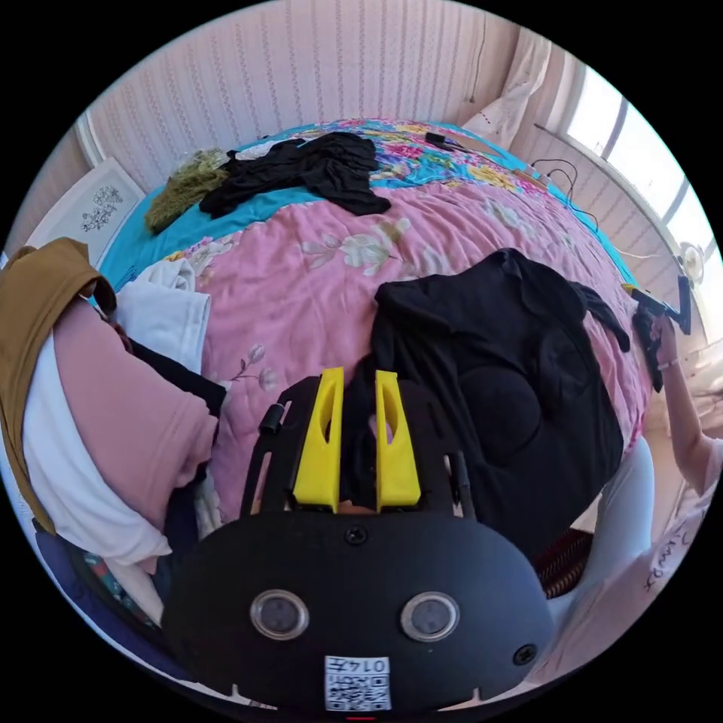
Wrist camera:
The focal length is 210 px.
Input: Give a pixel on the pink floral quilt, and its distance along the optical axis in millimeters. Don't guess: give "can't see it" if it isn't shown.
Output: x=301, y=301, 323 mm
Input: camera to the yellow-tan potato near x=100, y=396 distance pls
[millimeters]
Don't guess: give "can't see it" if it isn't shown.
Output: can't see it
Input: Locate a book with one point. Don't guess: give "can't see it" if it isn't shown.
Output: can't see it
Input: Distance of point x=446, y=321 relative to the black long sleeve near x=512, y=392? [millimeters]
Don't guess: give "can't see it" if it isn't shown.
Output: 148 mm
